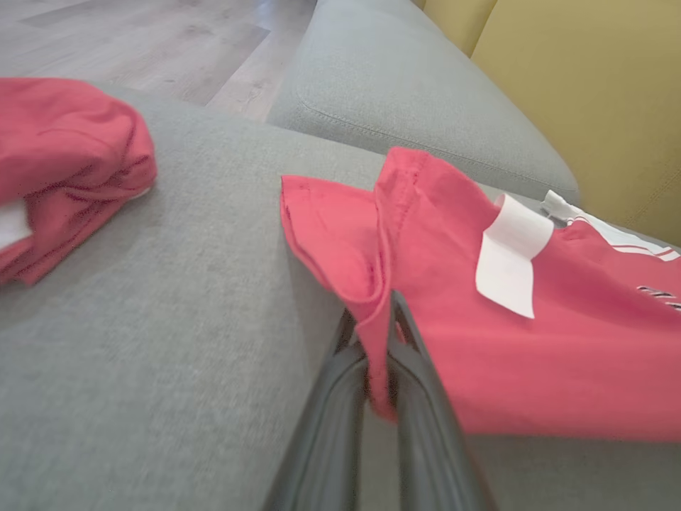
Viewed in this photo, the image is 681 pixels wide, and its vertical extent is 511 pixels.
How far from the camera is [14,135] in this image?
0.154 meters

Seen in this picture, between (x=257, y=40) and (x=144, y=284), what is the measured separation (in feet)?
6.654

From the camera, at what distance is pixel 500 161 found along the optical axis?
54.7cm

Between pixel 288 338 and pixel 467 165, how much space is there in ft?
1.548

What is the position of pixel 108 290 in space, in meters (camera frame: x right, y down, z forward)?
(-0.104, 0.016, 0.164)

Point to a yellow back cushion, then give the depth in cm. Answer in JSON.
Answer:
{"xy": [630, 106], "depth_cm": 57.6}

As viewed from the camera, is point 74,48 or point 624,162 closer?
point 624,162

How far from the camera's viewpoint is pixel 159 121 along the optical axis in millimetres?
300

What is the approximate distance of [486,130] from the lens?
0.575 metres

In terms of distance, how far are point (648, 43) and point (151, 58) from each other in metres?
1.468

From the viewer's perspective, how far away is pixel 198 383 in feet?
0.468

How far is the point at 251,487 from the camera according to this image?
121 millimetres

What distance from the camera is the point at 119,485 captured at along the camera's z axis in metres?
0.115

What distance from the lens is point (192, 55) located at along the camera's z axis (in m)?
1.435

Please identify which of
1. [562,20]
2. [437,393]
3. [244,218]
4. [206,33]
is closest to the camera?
[437,393]

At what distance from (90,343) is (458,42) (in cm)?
176.0

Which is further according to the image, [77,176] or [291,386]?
[77,176]

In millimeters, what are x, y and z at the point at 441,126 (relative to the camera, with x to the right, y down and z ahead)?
(160, -204, 544)
